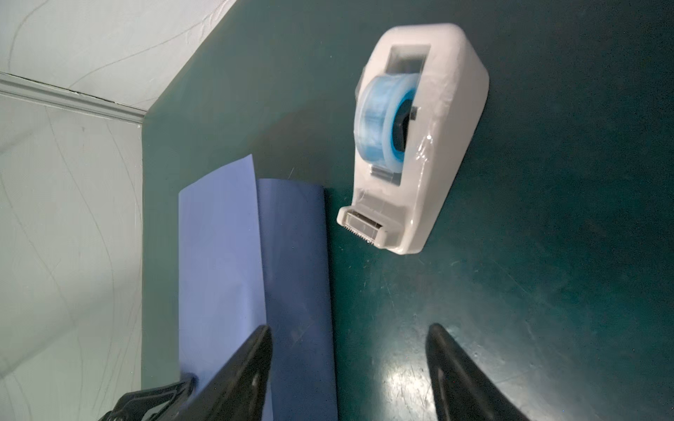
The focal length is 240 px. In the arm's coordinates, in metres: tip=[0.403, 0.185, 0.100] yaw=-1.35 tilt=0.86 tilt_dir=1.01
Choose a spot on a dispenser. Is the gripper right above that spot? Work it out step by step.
Dispenser: pixel (411, 146)
Spot straight below the gripper: (424, 292)
Error right in the picture ≈ 0.014 m (measured parallel to the ground, though from here the point appears left of the landing spot)
Error up in the picture ≈ 0.081 m
Picture right, in the arm's axes = (cos(yaw), sin(yaw)) = (cos(-1.35), sin(-1.35)) = (0.219, -0.976)
Picture up, in the arm's axes = (-sin(yaw), cos(yaw)) = (0.976, 0.219)
Move = error right × picture right + error up × picture up = 0.014 × (0.219, -0.976) + 0.081 × (0.976, 0.219) = (0.082, 0.004) m
Goal = tip + move = (0.403, 0.185) + (0.082, 0.004) = (0.485, 0.189) m
Distance to move = √(0.082² + 0.004²) = 0.082 m
Lined up (within 0.02 m)? 0.082 ≥ 0.02, so no
